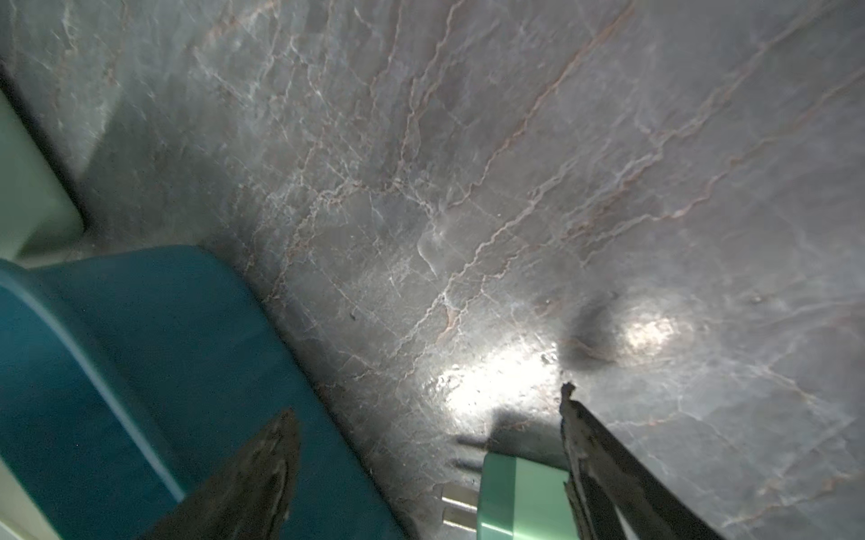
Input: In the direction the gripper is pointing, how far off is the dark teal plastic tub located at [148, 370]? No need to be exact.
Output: 0.01m ahead.
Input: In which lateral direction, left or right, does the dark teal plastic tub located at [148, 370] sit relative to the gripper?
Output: left
